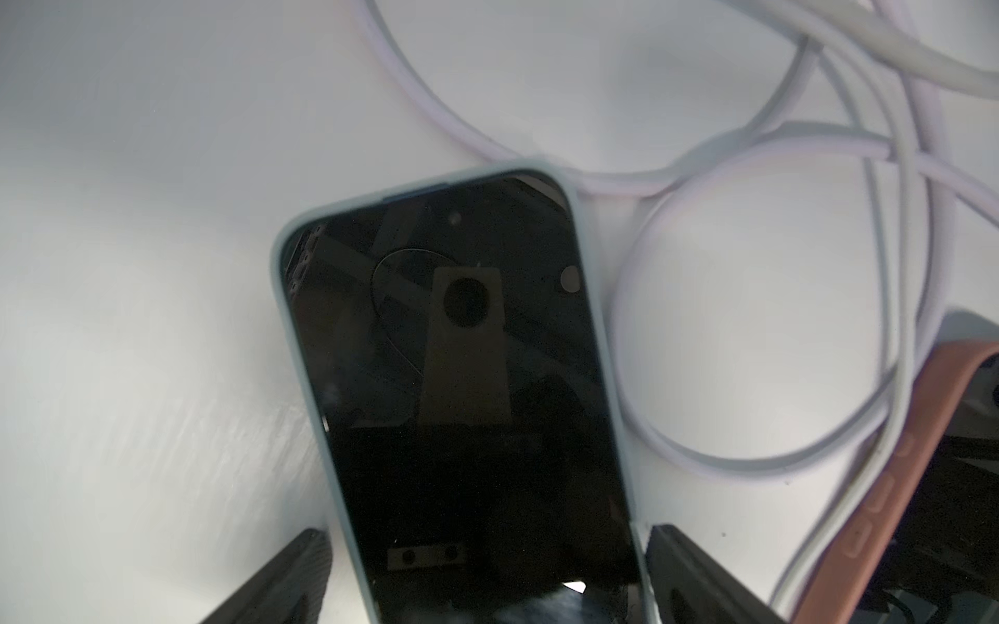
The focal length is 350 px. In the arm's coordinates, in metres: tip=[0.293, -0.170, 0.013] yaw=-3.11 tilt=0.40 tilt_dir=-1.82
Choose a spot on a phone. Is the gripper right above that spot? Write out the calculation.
Phone: at (470, 460)
Where the gripper would land: (491, 523)
Offset right in the picture ≈ -0.005 m
Offset up in the picture ≈ 0.018 m
Picture right, in the arm's axes = (cos(yaw), sin(yaw)) = (cos(-3.11), sin(-3.11)) = (-1.000, -0.032)
Picture up, in the arm's axes = (-sin(yaw), cos(yaw)) = (0.032, -1.000)
Move = offset right · picture right + offset up · picture up = -0.005 · (-1.000, -0.032) + 0.018 · (0.032, -1.000) = (0.006, -0.018) m
New position = tip + move = (0.293, -0.170) + (0.006, -0.018) = (0.299, -0.188) m
Length of the move = √(0.006² + (-0.018)²) = 0.019 m
Lined up (within 0.02 m)? 0.019 < 0.02, so yes
